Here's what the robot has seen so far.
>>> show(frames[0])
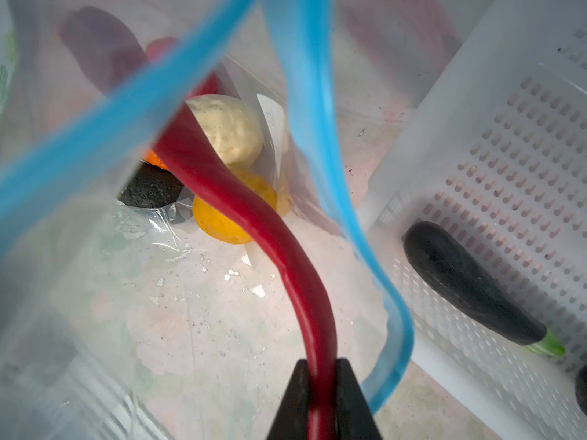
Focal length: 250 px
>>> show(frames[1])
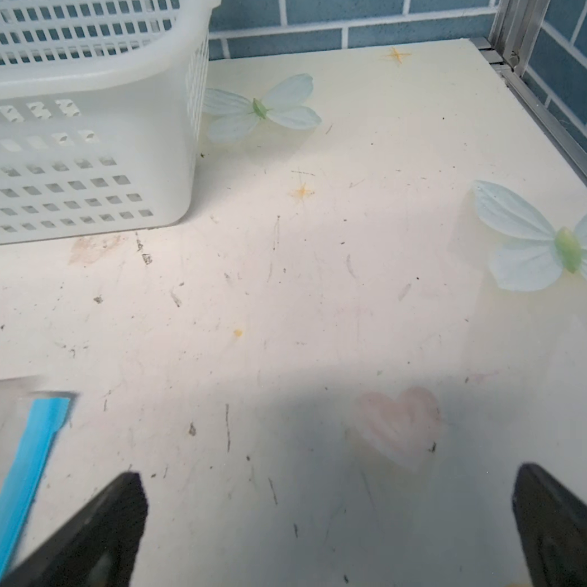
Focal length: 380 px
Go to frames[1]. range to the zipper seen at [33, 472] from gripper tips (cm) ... 13.3
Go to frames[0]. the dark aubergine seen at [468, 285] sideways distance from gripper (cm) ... 12.2 to the right
